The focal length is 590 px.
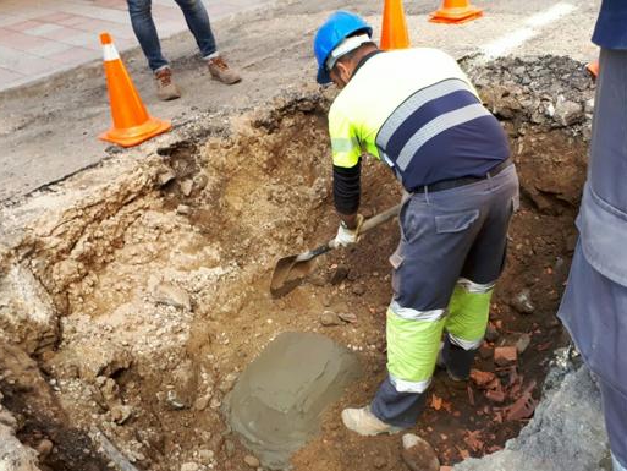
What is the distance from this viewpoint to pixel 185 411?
3.20 m

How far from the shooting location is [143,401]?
3117 mm

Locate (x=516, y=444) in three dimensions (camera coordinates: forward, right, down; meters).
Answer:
(2.07, 0.71, 0.73)

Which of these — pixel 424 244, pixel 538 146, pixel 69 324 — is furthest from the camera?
pixel 538 146

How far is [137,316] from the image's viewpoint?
3.37 metres

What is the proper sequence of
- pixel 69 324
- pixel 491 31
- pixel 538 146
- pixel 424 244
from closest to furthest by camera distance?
1. pixel 424 244
2. pixel 69 324
3. pixel 538 146
4. pixel 491 31

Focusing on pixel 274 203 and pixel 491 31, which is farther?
pixel 491 31

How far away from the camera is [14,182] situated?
12.1ft

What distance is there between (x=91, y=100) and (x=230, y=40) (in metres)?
1.62

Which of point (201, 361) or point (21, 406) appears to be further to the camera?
point (201, 361)

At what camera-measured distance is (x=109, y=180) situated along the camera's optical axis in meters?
3.60

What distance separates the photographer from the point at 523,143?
3902 millimetres

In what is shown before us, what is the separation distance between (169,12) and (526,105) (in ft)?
14.6

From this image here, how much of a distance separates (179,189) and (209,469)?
174cm

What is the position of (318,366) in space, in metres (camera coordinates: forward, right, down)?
(3.37, 0.03, 0.74)

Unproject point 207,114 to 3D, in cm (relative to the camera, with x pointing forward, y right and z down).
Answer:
(425, -77, -87)

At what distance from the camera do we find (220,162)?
13.0 ft

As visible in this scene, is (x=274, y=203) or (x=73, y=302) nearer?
(x=73, y=302)

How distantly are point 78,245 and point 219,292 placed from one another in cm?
88

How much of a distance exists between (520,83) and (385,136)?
2095 mm

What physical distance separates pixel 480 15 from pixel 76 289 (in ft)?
14.2

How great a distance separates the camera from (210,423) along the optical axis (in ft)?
10.5

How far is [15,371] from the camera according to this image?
8.83ft
